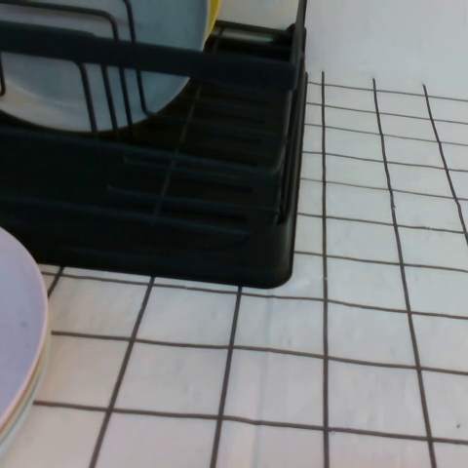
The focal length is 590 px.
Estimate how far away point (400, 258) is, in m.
0.410
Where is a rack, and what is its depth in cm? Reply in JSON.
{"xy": [195, 195], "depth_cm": 39.2}
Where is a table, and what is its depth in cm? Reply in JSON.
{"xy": [439, 243], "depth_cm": 42.9}
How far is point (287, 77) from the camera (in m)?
0.310
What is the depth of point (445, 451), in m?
0.306
